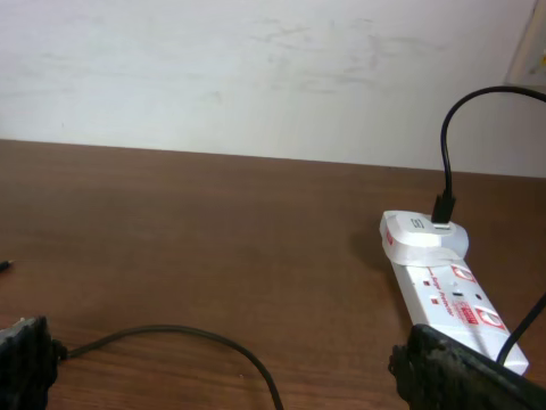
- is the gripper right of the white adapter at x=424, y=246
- no
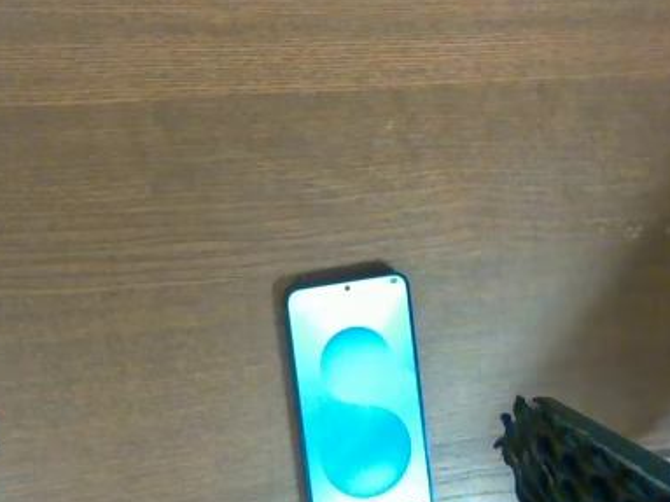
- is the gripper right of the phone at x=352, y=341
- no
